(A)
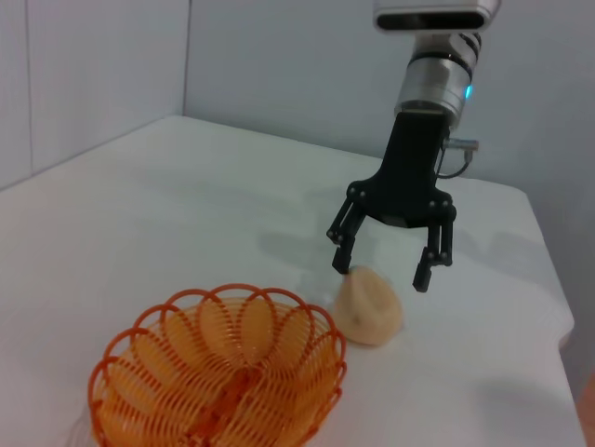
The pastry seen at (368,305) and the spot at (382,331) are 2.3 centimeters apart.
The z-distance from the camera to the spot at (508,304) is 55.5 centimeters.
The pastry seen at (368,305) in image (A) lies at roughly 45.1 centimeters from the camera.
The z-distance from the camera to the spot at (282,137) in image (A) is 94.7 centimeters.
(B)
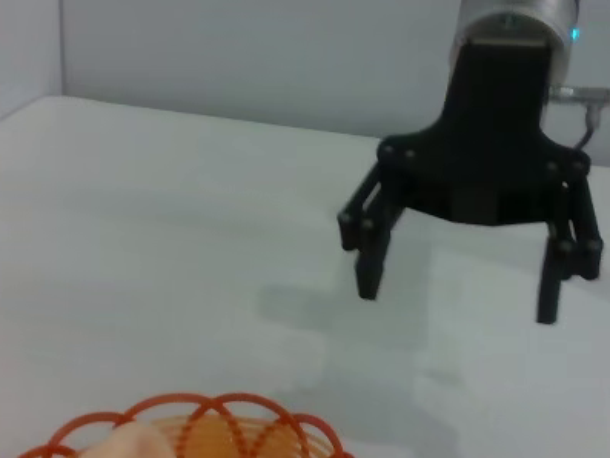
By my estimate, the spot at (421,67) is 88.8 centimeters from the camera.
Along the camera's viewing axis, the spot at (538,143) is 39.0 centimeters out.
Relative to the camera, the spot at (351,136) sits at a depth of 91.1 centimeters.
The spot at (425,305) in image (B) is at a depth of 60.1 centimeters.
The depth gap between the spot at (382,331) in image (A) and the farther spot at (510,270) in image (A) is 17.1 centimeters.
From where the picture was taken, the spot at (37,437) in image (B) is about 43.7 centimeters away.
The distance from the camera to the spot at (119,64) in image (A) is 74.7 centimeters.
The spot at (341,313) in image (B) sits 58.1 centimeters from the camera.
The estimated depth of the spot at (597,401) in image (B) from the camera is 51.7 centimeters.
